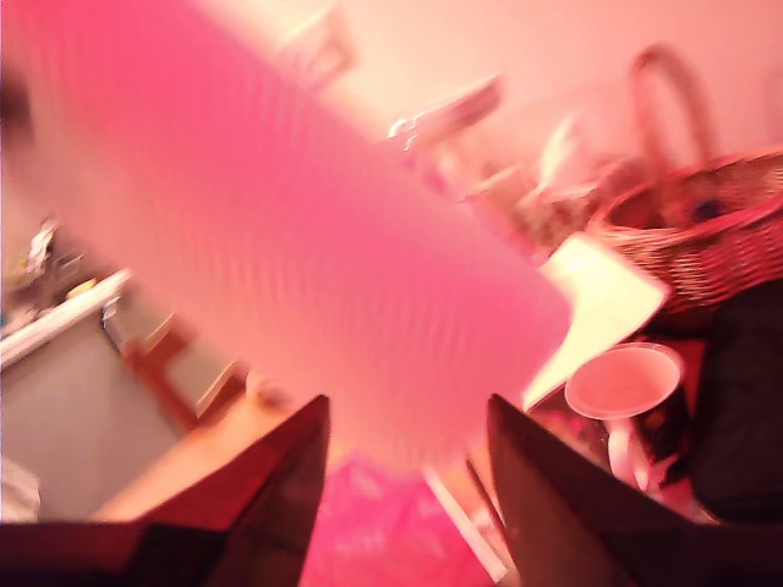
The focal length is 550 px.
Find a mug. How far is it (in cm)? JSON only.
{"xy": [629, 388], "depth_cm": 43.3}
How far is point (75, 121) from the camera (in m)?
0.175
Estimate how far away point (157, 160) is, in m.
0.175
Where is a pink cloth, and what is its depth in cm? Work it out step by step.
Position in the image: (191, 164)
Edges: (175, 311), (328, 112)
Size in the image = √((328 − 175)² + (311 − 112)²) = 251 px
Actual size ≈ 8.6 cm
Depth = focal length × actual size ÷ size in the image = 550 × 8.6 ÷ 251 = 18.8 cm
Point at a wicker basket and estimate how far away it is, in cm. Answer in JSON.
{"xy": [713, 257], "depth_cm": 47.7}
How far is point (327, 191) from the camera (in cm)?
17.4
